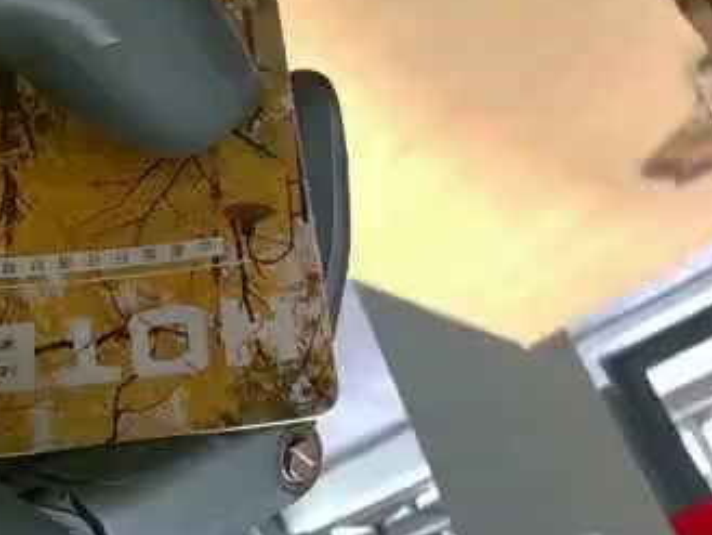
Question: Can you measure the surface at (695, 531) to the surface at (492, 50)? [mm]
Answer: 890mm.

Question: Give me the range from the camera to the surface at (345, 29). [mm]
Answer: 289mm.

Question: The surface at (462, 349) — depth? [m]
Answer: 1.103m.

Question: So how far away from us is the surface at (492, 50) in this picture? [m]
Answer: 0.330m.

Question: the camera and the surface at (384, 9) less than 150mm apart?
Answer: No.

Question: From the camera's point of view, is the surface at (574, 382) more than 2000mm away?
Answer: No.

